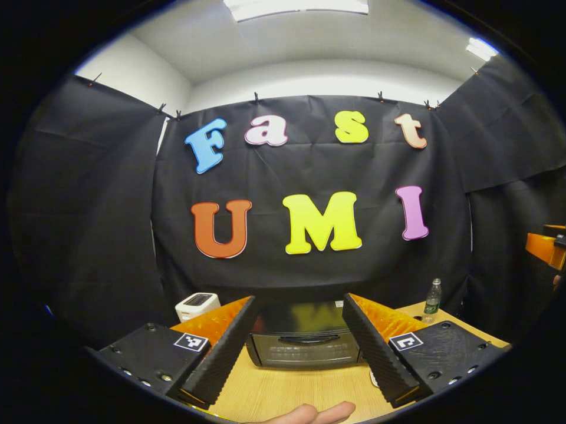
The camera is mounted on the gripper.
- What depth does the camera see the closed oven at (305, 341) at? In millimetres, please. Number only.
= 327
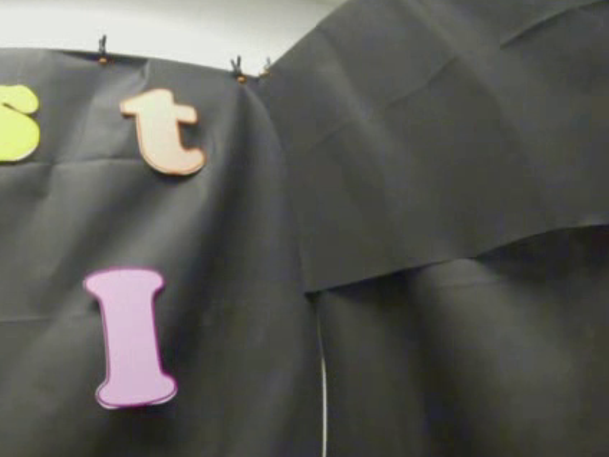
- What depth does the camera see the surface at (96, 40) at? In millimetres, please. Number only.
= 1155
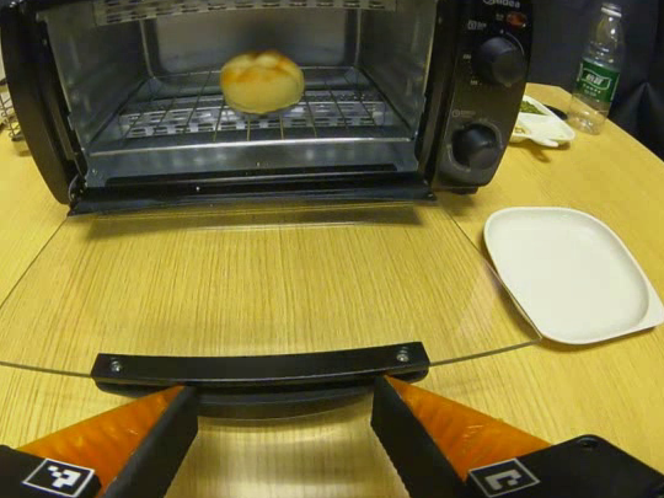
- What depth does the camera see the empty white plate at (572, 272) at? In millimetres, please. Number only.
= 258
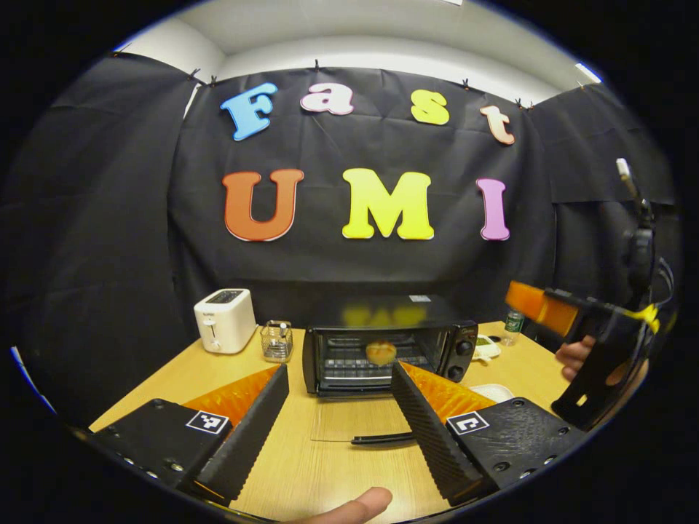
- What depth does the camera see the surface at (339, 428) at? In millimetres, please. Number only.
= 327
